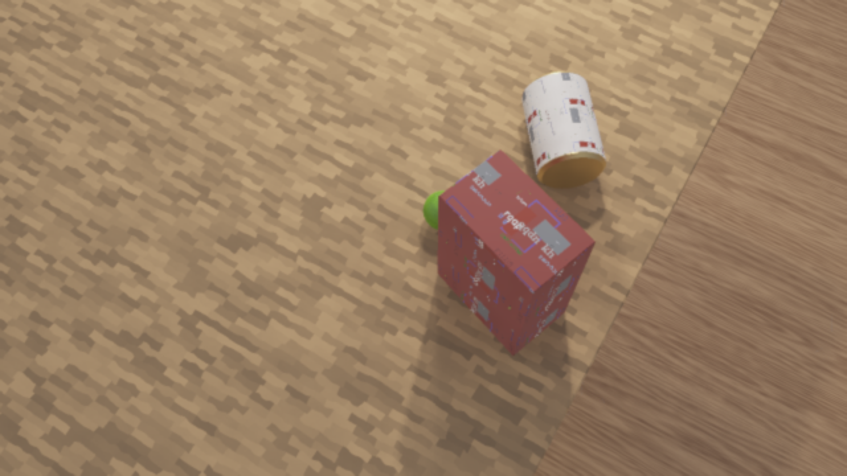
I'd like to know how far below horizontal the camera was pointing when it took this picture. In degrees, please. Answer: 65
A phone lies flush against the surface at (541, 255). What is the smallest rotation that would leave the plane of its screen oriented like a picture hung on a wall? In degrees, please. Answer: 90
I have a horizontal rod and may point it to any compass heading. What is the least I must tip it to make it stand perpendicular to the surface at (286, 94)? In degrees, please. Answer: 90
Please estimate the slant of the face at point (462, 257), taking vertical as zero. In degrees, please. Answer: 0
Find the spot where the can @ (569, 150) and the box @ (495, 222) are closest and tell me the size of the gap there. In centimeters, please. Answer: 7.5
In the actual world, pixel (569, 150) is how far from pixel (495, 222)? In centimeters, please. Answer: 19.1
